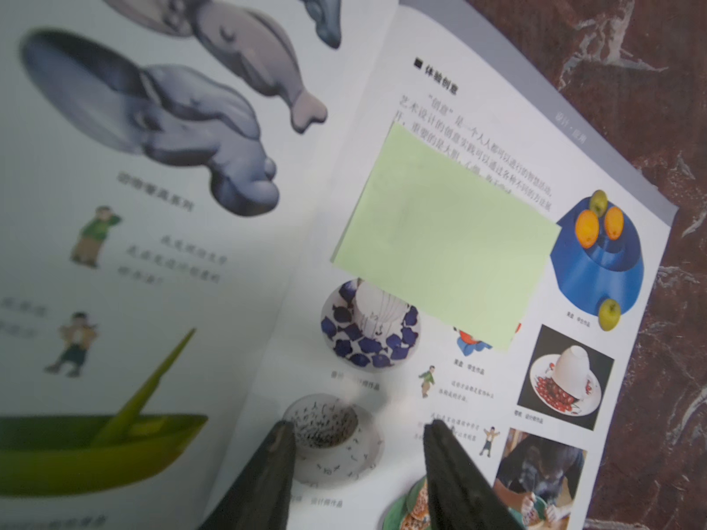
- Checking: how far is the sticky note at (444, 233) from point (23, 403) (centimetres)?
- 12.8 centimetres
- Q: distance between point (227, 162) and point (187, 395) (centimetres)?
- 6.3 centimetres
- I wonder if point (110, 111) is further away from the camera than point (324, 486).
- No
